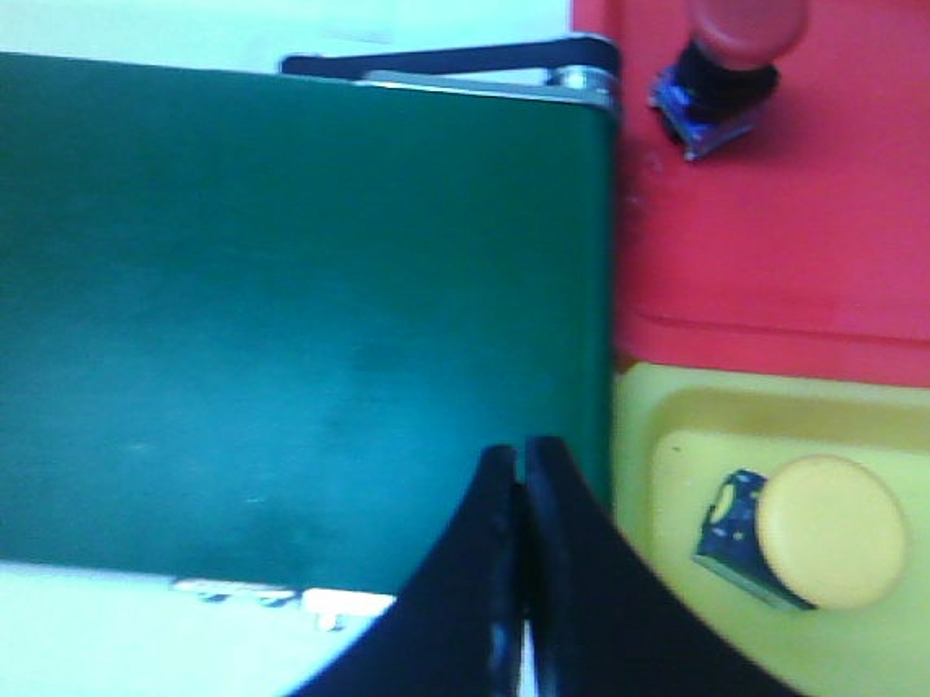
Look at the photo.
<question>Tell me how wide the yellow button located at [831, 521] is. Give it in cm.</question>
<answer>3.7 centimetres.</answer>
